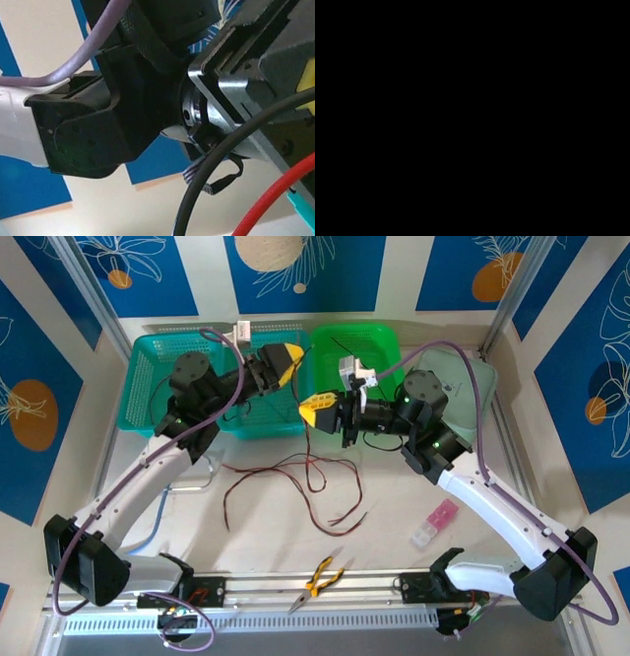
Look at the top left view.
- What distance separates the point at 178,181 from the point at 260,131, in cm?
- roughly 63.6 centimetres
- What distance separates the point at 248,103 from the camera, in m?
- roughly 0.122 metres
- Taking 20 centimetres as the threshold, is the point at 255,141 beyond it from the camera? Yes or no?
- no
